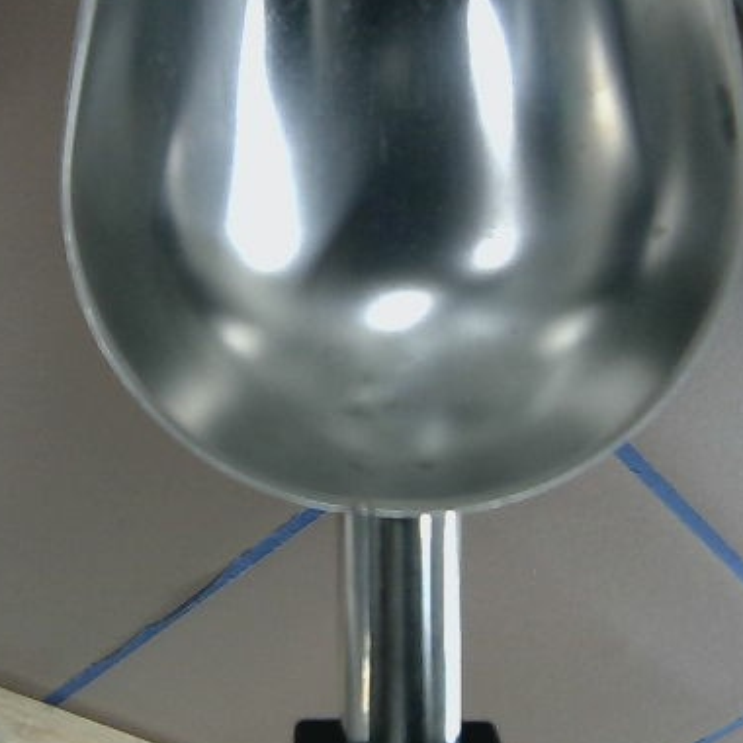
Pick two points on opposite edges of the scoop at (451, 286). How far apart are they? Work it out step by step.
True span: about 9.9 cm
Edges: (77, 286), (722, 286)
Apparent span = 722 - 77 = 645 px
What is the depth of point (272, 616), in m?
0.504
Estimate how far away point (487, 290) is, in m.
0.125
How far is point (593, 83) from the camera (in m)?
0.125
